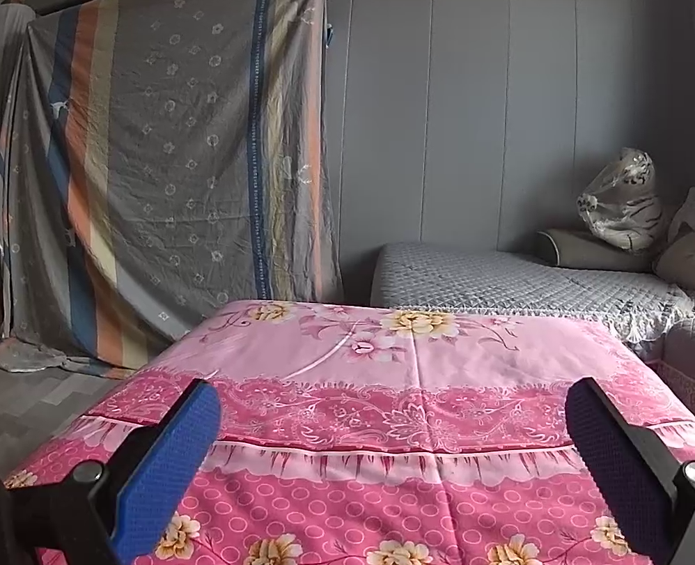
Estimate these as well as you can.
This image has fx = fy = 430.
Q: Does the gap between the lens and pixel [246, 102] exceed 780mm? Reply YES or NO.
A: YES.
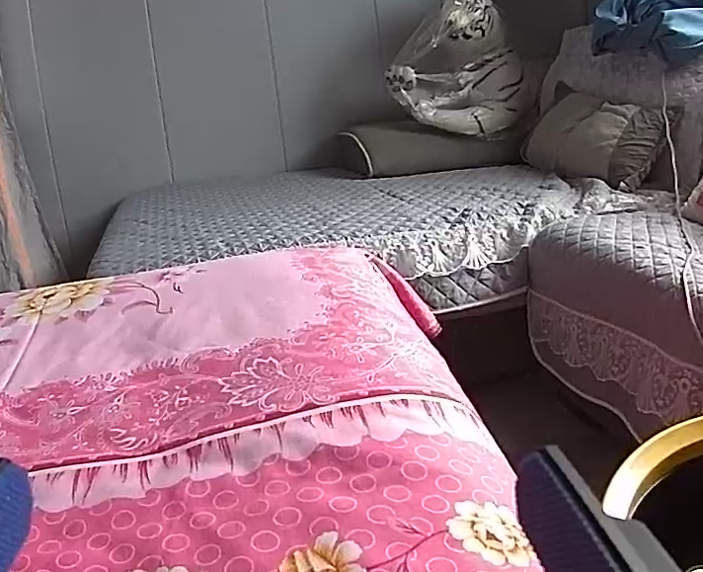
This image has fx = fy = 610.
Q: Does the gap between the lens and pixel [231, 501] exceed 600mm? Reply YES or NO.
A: NO.
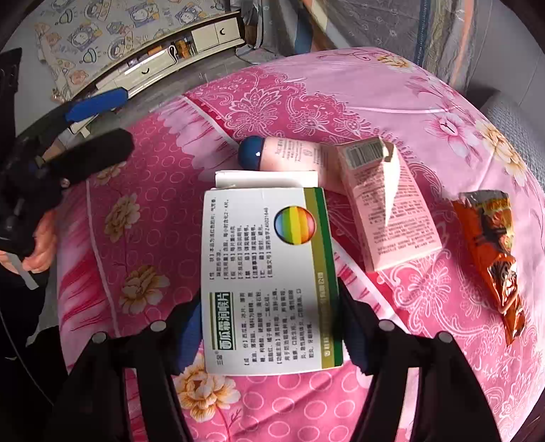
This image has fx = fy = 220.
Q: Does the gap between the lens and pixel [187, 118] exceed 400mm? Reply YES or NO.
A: NO.
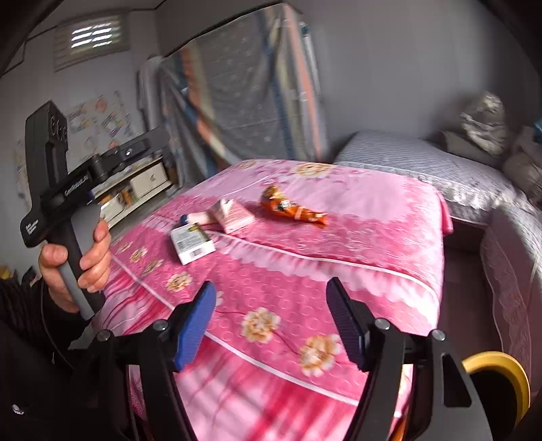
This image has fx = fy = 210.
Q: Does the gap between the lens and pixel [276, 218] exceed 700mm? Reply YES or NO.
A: NO.
